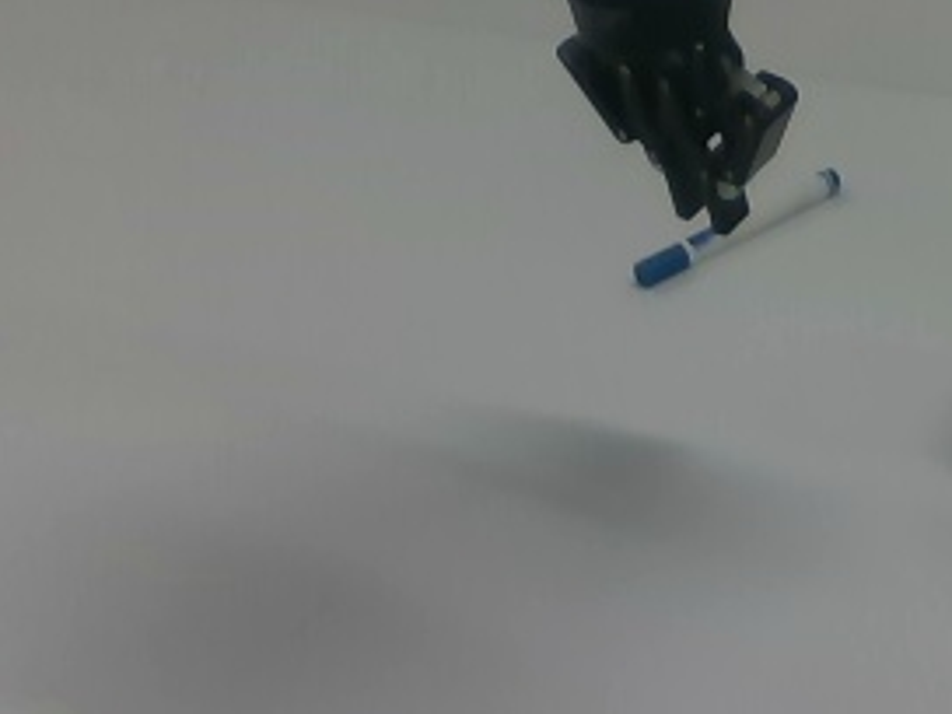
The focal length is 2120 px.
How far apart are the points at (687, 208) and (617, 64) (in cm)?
10.1
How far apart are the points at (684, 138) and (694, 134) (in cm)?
0.8
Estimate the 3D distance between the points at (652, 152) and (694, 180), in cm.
3.3
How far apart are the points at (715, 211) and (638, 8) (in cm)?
13.9
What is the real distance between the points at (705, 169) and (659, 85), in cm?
5.5
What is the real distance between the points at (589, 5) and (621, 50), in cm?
2.5
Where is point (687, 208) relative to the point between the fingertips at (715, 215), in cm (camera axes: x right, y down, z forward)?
-1.4, -0.3, 0.0
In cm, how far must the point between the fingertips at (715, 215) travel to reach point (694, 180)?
2.0
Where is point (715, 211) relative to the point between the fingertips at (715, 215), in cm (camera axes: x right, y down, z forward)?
0.1, -0.2, -2.5
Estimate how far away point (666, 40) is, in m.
0.94
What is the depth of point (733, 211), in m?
1.03
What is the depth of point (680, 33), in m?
0.94
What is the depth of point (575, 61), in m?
1.02
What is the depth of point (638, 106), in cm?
100.3
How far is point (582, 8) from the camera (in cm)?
94.2
